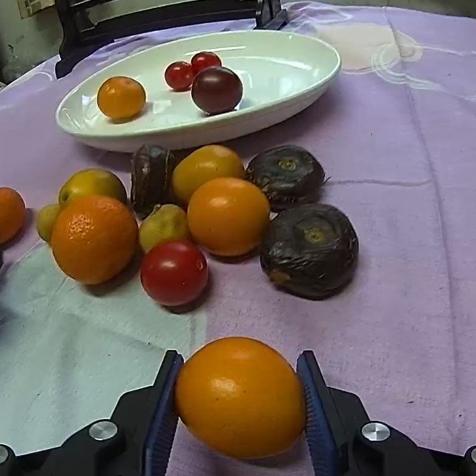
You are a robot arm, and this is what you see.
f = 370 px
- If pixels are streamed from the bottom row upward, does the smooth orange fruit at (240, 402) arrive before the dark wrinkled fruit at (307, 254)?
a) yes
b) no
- a
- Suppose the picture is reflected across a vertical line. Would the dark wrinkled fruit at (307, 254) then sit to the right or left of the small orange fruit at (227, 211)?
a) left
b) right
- a
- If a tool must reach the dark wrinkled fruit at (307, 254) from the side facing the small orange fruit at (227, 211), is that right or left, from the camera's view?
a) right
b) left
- b
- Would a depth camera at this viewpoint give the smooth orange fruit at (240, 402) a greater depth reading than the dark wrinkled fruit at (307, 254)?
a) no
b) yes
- a
